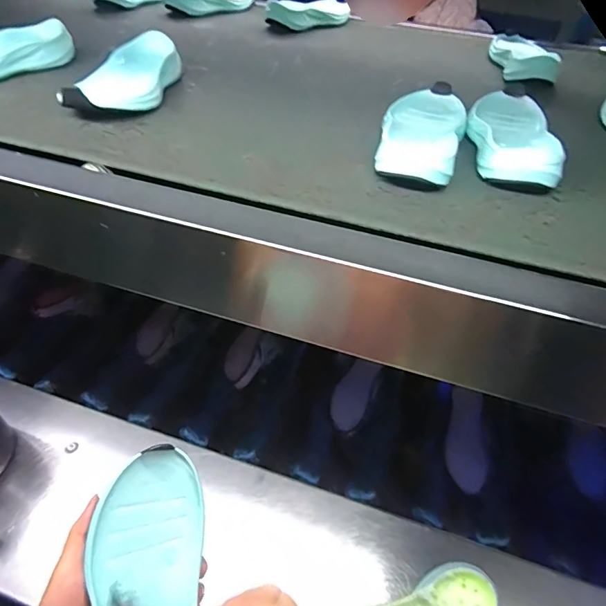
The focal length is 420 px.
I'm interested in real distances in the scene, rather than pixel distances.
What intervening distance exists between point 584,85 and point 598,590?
70.2 cm

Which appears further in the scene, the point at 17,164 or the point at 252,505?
the point at 252,505

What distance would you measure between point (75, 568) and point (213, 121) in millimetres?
437

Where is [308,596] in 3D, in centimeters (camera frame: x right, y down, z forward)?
(0.6, 34.2, 49.2)

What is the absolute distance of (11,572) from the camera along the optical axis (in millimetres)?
515

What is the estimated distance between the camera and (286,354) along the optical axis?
0.78 metres

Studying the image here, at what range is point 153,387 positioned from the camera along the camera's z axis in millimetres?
770

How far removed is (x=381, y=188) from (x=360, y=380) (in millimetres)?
429

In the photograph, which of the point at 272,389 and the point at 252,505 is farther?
the point at 272,389

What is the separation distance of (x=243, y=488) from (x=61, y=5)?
922mm

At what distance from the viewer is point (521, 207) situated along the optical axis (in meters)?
0.37

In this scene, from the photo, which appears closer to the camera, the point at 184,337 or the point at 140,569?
the point at 140,569

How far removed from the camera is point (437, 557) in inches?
21.92

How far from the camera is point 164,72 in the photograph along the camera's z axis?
0.51 metres

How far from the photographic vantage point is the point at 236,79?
1.874 feet

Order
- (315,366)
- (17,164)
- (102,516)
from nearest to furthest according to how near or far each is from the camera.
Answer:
(102,516) → (17,164) → (315,366)

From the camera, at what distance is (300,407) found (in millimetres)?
742

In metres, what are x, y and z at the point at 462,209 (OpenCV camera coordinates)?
(0.137, -0.080, 0.362)

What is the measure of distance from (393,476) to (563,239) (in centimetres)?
49.0

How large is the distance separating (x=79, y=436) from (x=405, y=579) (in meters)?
0.50

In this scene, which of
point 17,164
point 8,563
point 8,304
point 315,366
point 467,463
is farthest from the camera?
point 8,304

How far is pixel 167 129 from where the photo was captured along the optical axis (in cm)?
44.5

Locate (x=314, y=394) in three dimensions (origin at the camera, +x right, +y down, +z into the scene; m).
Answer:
(0.020, 0.162, 0.745)
